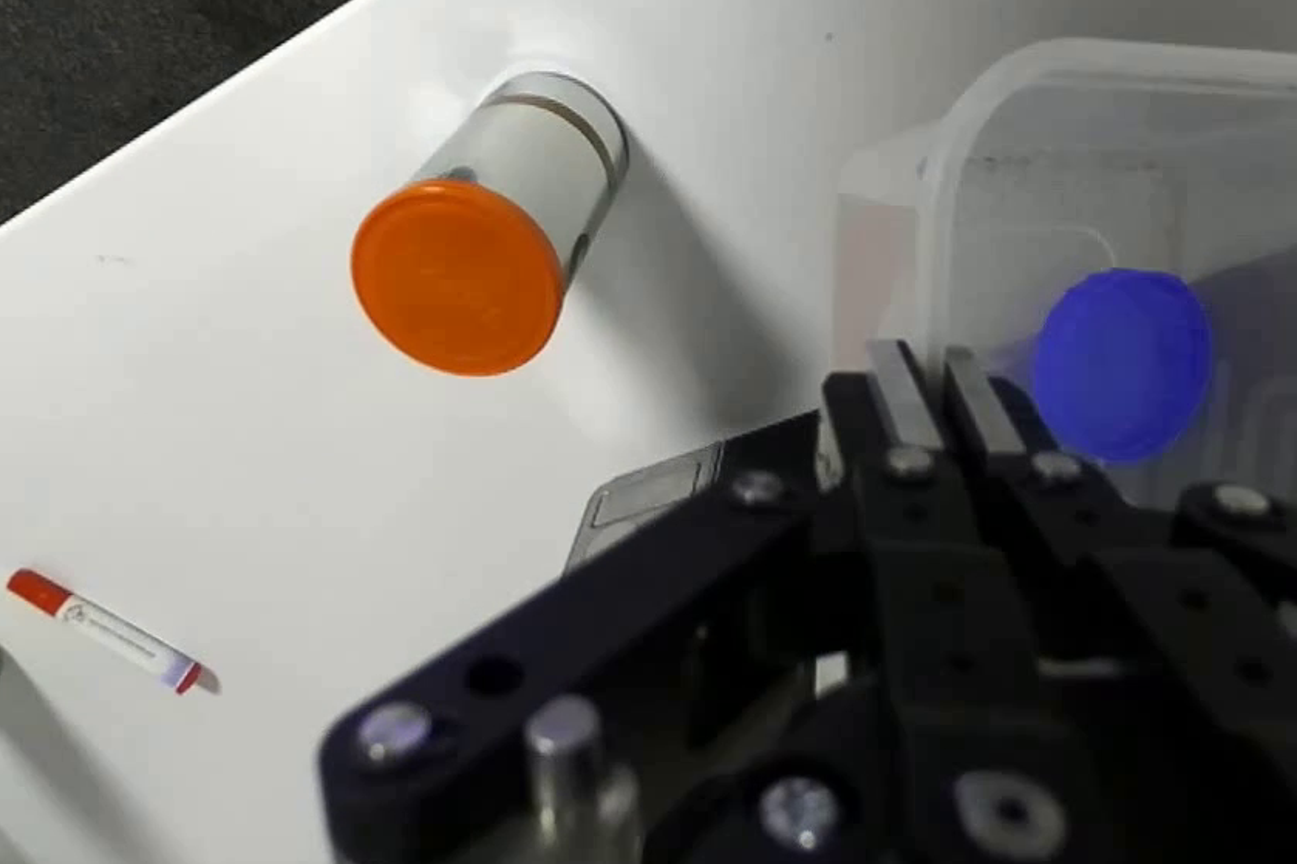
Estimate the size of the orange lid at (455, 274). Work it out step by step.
Actual size ≈ 7.5 cm
Endpoints: (356, 235), (557, 316)
Size in the image = √((557 - 356)² + (316 - 235)²) = 217 px
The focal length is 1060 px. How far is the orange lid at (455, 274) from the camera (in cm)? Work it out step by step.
Distance from the camera = focal length · actual size / size in the image = 1060 · 7.5 / 217 = 36.6 cm
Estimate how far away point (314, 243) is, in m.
0.535
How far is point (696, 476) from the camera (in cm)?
52.3
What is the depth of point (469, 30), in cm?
46.3
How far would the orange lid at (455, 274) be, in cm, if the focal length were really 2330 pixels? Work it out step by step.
Distance from the camera = focal length · actual size / size in the image = 2330 · 7.5 / 217 = 80.5 cm
